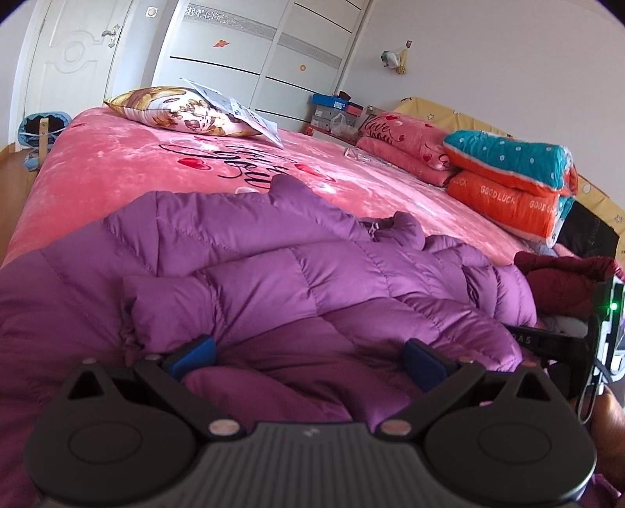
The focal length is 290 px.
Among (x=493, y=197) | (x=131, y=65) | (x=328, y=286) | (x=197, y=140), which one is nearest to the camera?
(x=328, y=286)

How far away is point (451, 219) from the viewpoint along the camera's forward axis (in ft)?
2.399

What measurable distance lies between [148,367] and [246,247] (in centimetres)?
11.1

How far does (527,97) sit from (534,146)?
824 millimetres

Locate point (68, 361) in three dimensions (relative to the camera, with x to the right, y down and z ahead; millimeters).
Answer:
(-108, 37, 92)

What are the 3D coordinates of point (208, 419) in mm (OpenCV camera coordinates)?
(-26, 35, 63)

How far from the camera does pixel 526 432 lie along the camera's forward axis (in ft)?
0.157

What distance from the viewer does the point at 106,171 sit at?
0.263 meters

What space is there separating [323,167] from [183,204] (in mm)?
532

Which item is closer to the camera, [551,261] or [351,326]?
[351,326]

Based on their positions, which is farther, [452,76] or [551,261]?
[452,76]

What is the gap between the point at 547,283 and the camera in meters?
0.384

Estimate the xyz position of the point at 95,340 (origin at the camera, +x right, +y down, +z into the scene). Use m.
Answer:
(-0.102, 0.030, 0.108)

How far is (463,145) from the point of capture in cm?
115.5

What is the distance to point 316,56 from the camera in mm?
1982

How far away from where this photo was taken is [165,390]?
0.239 ft

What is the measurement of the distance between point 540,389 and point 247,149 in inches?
23.89

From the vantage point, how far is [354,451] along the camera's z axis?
0.175 feet

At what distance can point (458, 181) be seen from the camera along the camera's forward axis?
1.258 metres

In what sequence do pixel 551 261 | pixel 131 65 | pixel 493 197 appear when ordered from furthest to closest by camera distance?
pixel 131 65 → pixel 493 197 → pixel 551 261

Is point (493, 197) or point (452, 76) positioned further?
point (452, 76)

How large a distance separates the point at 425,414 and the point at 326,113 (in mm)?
2479

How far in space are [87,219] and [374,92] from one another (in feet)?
8.161
